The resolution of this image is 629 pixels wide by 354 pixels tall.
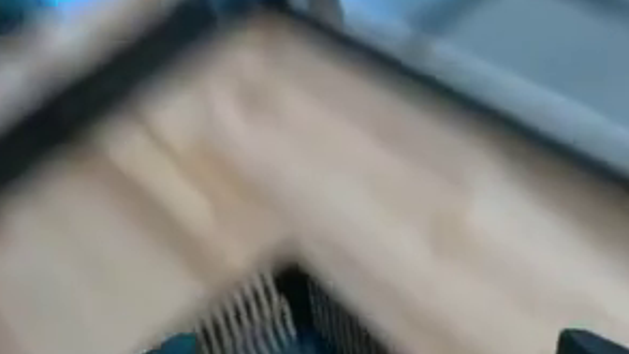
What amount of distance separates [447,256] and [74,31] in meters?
0.349

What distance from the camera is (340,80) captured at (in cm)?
51.6

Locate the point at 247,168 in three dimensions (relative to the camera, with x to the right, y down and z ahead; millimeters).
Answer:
(-45, -5, 482)

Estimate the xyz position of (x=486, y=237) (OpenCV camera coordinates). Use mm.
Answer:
(100, 35, 402)

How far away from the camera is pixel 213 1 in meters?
0.589

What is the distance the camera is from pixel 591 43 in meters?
1.549

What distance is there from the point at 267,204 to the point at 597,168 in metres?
0.204

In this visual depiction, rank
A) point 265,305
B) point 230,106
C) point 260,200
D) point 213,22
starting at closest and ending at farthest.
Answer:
1. point 265,305
2. point 260,200
3. point 230,106
4. point 213,22

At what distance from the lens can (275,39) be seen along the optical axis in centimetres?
56.3

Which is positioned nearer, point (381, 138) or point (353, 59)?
point (381, 138)

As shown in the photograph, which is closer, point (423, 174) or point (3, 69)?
point (423, 174)

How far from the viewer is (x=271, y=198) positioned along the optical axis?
460 mm

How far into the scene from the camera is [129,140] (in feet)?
1.734

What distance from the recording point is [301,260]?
422 mm

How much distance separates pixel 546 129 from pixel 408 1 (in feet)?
4.634

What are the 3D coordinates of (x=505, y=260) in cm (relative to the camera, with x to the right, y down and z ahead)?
(10.8, 4.7, 38.8)

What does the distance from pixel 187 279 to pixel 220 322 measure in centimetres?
6.2

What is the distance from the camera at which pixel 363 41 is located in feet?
1.755

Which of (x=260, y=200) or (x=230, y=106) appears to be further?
(x=230, y=106)

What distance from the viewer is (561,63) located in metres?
1.530

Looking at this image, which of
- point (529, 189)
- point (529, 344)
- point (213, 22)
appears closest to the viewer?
point (529, 344)

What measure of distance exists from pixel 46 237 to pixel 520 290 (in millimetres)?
321

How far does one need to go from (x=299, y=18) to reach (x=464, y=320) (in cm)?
30.1
